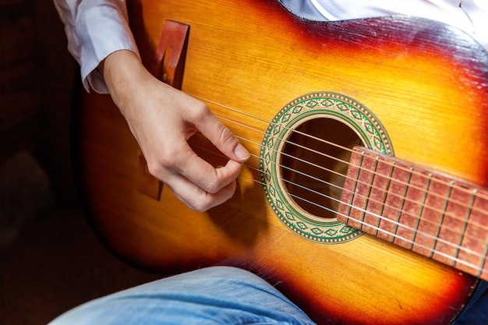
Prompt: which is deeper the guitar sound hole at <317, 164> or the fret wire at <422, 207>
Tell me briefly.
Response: The more distant is the guitar sound hole.

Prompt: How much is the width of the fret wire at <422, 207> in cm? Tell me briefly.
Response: About 0.2 cm across.

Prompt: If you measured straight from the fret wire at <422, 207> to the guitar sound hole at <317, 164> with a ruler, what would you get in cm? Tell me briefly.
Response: Just about 14.1 cm.

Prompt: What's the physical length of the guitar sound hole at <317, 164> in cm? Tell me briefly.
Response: I'd guess 8.6 cm.

